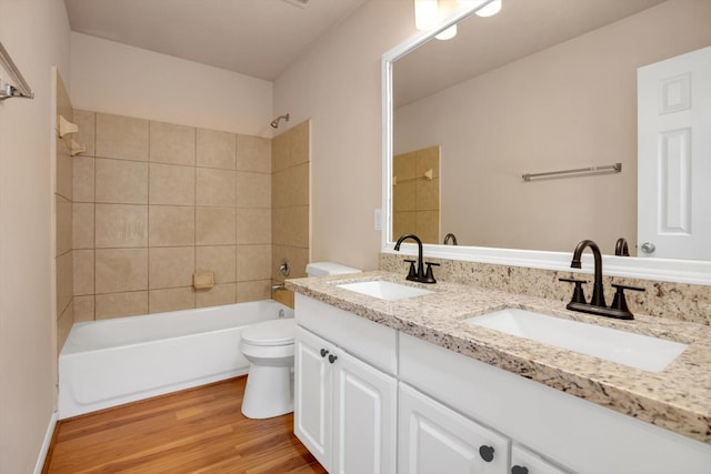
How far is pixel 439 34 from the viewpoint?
1.63m

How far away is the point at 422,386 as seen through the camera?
37.5 inches

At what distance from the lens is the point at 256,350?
1.95 metres

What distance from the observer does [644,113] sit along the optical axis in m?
1.01

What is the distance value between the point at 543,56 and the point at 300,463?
1979 millimetres

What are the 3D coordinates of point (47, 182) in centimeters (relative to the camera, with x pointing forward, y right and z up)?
(174, -154, 27)

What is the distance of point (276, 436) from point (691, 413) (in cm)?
177

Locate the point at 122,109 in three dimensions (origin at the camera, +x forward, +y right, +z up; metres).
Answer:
(2.64, -1.76, 0.97)

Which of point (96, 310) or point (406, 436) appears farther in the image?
point (96, 310)

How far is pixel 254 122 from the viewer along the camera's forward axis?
3.23 m

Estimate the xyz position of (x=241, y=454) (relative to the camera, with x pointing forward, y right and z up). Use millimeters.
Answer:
(1668, -545, -1043)

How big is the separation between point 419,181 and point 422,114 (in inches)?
13.0

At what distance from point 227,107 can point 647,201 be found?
306cm

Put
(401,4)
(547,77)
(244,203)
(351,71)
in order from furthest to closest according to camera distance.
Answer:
(244,203), (351,71), (401,4), (547,77)

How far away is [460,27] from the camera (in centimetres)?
154

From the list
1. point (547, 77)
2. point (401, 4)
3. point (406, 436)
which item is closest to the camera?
point (406, 436)

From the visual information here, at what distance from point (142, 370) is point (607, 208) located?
99.5 inches

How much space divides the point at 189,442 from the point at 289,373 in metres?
0.59

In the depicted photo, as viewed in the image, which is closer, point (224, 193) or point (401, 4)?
point (401, 4)

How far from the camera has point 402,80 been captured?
1818 mm

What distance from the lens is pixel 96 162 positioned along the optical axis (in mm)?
2535

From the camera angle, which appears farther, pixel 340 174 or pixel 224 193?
pixel 224 193

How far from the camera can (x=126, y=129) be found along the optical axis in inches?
103
